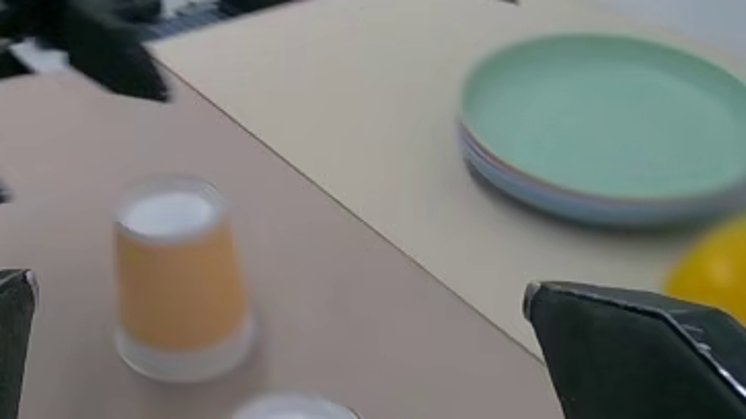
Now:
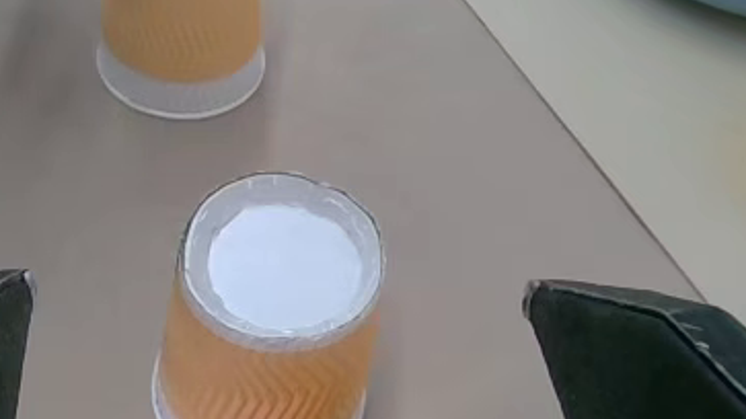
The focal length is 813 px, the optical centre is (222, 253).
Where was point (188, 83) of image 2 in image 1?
[193, 349]
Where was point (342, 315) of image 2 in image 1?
out of view
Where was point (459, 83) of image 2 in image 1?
[412, 316]
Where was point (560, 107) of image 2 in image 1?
[497, 320]
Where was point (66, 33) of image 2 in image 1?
[87, 330]
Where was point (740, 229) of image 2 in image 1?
hidden
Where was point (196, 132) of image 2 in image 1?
[205, 390]
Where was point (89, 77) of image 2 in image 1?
[110, 361]
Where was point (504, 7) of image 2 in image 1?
[434, 252]
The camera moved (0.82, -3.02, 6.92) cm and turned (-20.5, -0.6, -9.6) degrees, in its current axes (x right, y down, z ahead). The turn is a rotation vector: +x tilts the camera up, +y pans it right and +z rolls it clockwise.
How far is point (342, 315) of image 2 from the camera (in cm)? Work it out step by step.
Match in image 1: out of view, so can't triangulate
Depth by eye ≈ 20.9 cm
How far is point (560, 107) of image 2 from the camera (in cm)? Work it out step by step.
Match in image 1: (497, 320)
Lens distortion: small
Without the rotation = (497, 320) rotated by (20.5, 0.6, 9.6) degrees = (523, 73)
Shift in x = 523 - 560 = -37 px
Pixels from centre = 523 - 222 = 301 px
Depth = (focal length * move right - pixels from centre * move ahead) / shift = (813 * 0.82 - 301 * 6.92) / (-37) = (666.66 - 2082.92) / (-37) = -1416.26 / (-37) = 38.3 cm
